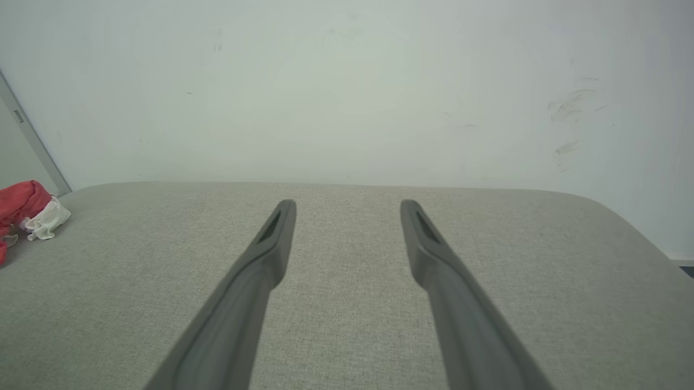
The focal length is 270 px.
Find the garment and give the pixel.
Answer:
[22, 203]

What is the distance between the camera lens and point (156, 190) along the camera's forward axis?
0.532 meters

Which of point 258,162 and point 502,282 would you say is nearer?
point 502,282

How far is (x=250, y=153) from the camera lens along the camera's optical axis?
67.8 centimetres

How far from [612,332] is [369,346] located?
8.83 inches

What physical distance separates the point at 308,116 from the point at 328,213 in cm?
29.6

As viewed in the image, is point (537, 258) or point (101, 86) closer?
point (537, 258)

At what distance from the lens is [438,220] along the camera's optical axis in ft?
1.240

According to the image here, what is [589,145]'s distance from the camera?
1.782 feet

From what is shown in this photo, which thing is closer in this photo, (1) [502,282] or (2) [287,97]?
(1) [502,282]

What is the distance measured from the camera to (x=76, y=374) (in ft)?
0.720

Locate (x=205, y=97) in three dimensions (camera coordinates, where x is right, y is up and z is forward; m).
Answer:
(-0.336, 0.226, 0.624)

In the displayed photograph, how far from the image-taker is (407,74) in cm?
53.5

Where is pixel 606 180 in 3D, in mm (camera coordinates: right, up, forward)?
(588, 27, 570)

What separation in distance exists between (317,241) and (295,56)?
0.411 m

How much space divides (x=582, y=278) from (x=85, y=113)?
1117 millimetres

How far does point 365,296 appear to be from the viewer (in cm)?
27.1

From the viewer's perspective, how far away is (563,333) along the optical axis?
231 millimetres
